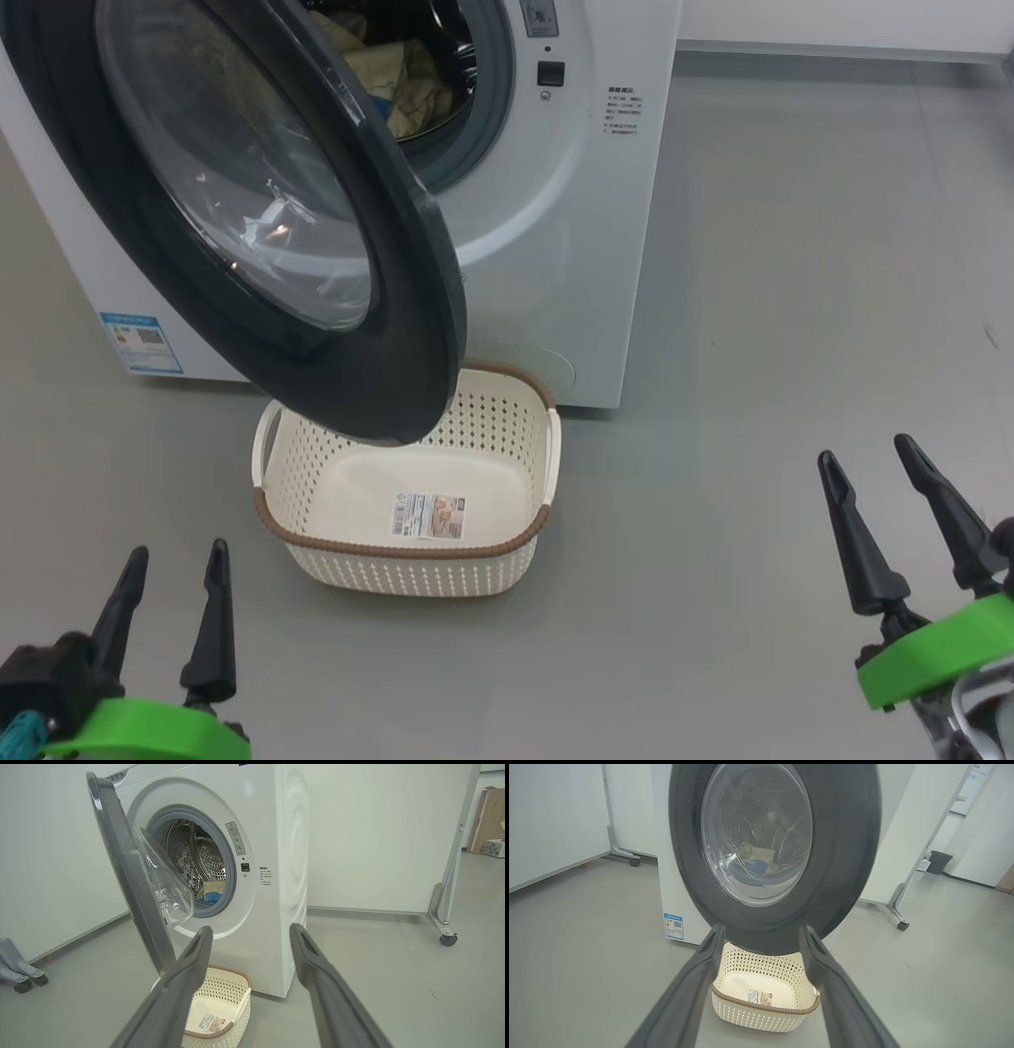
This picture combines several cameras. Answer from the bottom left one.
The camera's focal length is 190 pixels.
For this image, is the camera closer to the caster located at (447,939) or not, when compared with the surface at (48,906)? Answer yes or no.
Yes
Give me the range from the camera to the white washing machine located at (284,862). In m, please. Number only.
0.473
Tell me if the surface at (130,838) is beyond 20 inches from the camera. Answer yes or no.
No
